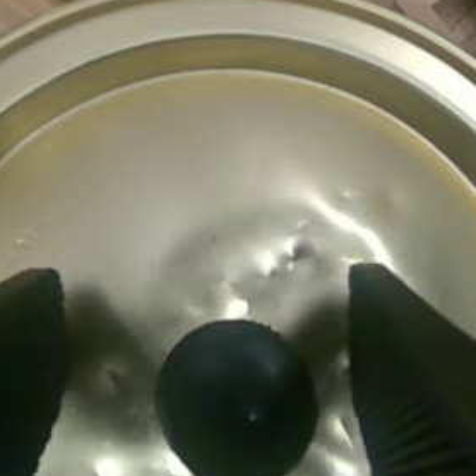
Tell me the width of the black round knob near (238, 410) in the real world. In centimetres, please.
Approximately 2.7 cm.
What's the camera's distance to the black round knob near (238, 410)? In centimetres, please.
Roughly 10.3 cm.
